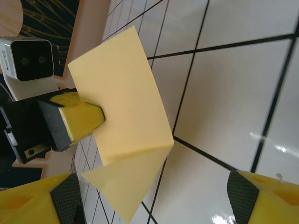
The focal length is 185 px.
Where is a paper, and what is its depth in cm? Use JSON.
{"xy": [126, 98], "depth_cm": 15.3}
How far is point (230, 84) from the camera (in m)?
0.156
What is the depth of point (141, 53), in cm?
13.2
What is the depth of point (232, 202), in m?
0.089
